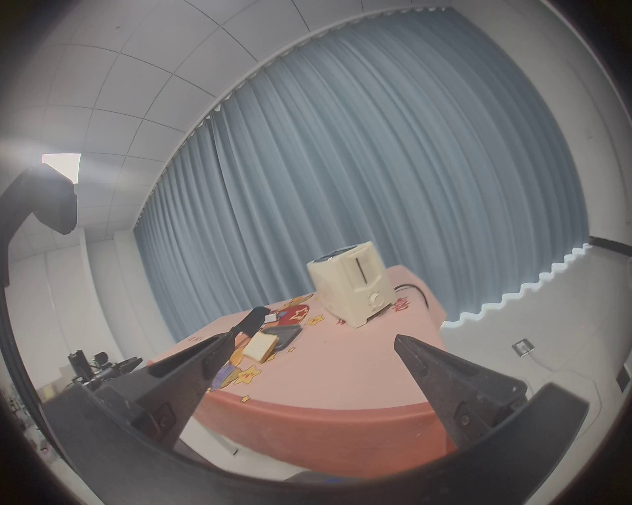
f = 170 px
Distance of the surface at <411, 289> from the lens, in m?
0.404 m.

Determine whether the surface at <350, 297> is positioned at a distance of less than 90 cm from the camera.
Yep.

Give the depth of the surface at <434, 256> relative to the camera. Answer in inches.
41.0 in.

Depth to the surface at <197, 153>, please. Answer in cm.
156.3 cm.

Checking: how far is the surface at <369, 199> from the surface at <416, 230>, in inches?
15.2 in.

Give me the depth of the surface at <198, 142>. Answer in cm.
154.1 cm.

